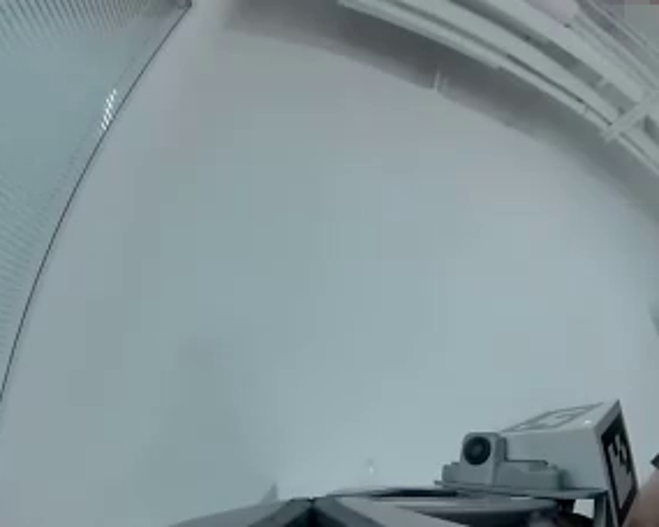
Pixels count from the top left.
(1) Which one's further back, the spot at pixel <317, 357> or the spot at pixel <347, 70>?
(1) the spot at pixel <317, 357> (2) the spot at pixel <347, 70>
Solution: (2) the spot at pixel <347, 70>
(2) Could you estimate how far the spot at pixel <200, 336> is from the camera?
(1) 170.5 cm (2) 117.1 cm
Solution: (2) 117.1 cm
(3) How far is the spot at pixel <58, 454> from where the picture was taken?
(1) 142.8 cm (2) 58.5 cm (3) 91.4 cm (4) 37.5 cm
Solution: (3) 91.4 cm
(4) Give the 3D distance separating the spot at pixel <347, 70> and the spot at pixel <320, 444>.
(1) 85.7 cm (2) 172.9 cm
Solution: (2) 172.9 cm
